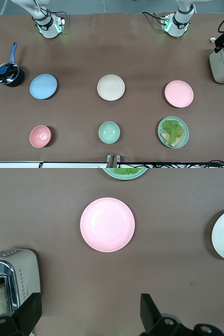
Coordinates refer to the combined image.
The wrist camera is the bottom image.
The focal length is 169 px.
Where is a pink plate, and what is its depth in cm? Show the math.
Pixel: (107, 225)
Endpoints: (107, 197), (107, 252)
Apparent size = 252 - 197 = 55 px
Actual size ≈ 20.1 cm
Depth = focal length * actual size / apparent size = 169 * 20.1 / 55 = 61.8 cm
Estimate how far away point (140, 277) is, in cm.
66.2
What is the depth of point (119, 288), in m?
0.671
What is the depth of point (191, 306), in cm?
67.0
